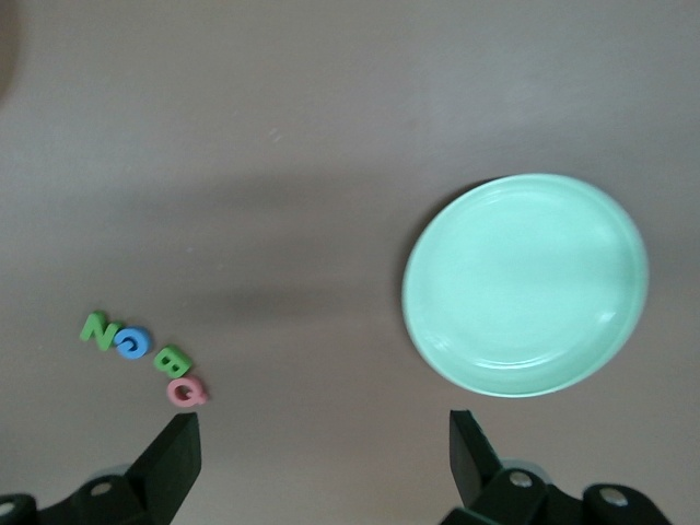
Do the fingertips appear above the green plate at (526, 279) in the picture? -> No
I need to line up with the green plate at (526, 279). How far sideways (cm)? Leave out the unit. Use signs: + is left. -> -16.7
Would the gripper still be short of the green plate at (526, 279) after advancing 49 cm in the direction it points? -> No
